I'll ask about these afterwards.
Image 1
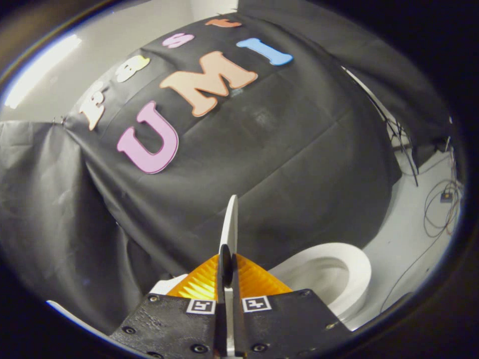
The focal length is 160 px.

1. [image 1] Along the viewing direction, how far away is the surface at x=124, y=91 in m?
approx. 0.590 meters
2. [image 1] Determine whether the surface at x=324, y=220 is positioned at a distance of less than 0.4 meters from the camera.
no
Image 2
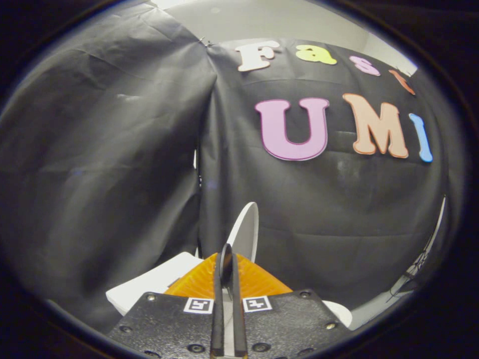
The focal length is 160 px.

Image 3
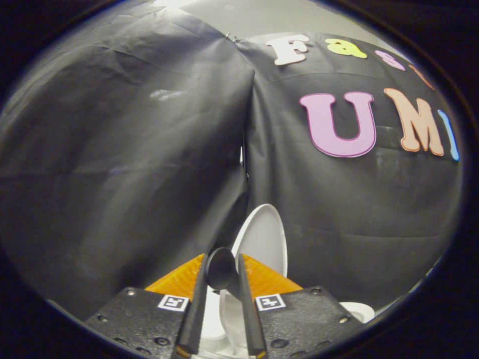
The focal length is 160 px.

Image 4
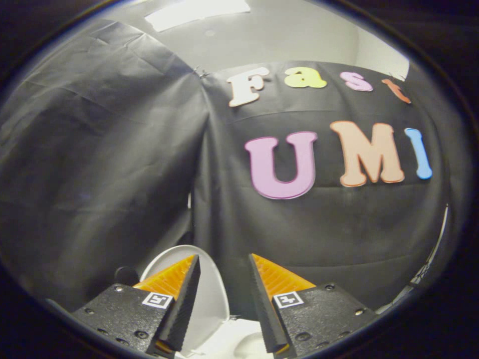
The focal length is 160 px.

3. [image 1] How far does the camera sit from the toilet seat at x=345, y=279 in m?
approx. 0.251 meters
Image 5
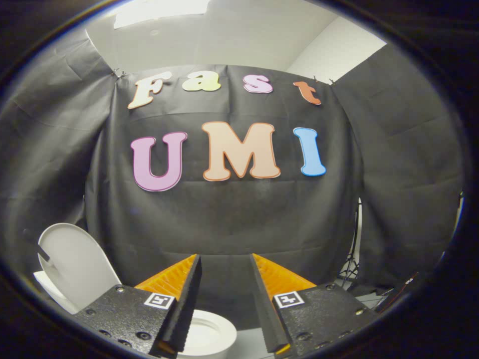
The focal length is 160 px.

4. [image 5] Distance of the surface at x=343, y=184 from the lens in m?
approx. 0.729 meters
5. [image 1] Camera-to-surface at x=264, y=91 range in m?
approx. 0.526 meters
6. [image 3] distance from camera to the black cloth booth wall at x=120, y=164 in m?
approx. 0.269 meters
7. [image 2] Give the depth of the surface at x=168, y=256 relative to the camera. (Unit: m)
approx. 0.380 meters
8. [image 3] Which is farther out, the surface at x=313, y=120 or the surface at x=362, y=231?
the surface at x=313, y=120
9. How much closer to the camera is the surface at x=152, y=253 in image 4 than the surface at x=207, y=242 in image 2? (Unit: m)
0.105 meters
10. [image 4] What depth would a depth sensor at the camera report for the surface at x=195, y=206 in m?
approx. 0.608 meters
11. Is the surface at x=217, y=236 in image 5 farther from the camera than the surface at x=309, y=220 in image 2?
yes
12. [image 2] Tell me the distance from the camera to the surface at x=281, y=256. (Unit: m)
approx. 0.517 meters
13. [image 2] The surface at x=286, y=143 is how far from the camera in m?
approx. 0.580 meters
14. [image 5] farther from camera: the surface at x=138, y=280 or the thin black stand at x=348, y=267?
the thin black stand at x=348, y=267
